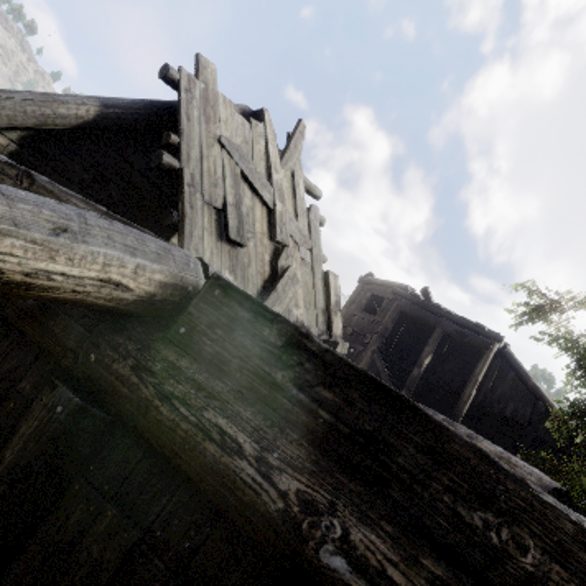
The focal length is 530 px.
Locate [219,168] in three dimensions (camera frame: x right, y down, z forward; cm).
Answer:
(-103, -174, 744)

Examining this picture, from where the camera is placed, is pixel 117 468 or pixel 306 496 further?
pixel 117 468

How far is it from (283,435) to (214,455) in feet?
0.99

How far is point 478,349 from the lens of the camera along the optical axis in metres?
24.6

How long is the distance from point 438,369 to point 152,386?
78.5ft

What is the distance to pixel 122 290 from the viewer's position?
233 centimetres

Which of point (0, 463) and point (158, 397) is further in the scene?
point (0, 463)

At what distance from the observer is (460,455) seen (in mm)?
2043

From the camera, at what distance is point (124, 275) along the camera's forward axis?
232 cm

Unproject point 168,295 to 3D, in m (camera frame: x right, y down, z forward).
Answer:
(-0.61, 0.01, 2.59)

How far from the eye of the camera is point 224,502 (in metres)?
2.19

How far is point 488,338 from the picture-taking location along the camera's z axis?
23.6 m

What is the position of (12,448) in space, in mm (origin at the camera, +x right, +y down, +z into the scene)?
(-1390, 773, 2571)

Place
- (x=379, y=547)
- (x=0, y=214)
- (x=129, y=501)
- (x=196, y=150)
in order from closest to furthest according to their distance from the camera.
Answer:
(x=0, y=214)
(x=379, y=547)
(x=129, y=501)
(x=196, y=150)

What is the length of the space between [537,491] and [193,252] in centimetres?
521

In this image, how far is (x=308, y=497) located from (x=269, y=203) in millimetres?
6705

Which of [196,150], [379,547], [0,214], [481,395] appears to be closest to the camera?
[0,214]

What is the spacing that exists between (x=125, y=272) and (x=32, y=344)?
96 cm

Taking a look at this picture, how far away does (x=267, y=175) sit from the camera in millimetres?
8689

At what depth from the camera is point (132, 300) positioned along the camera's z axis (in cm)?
244

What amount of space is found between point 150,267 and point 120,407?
68 cm

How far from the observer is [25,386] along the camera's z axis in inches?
109

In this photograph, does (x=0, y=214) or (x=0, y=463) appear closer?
(x=0, y=214)
